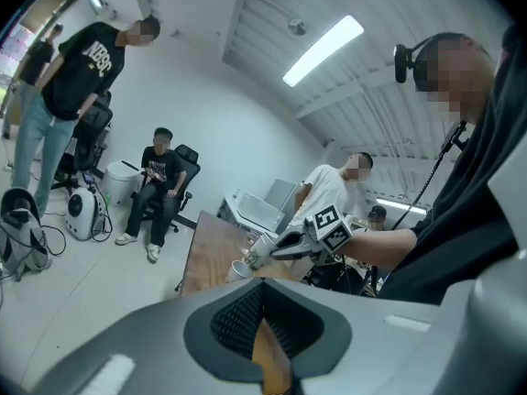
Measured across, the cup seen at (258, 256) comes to 5.9 cm.
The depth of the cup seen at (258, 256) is 34.3 cm.
